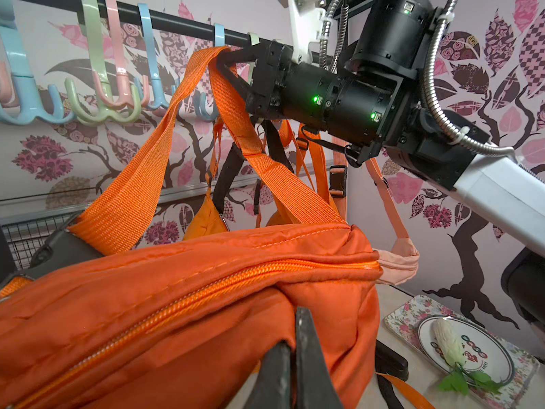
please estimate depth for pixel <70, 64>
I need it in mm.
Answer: 492 millimetres.
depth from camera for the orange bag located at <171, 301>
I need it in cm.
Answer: 8.8 centimetres.
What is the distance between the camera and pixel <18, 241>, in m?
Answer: 0.513 metres.
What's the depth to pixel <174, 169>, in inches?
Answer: 25.7 inches.
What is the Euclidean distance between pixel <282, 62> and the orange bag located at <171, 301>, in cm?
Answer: 20.8 centimetres.
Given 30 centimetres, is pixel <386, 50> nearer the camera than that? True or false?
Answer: True.
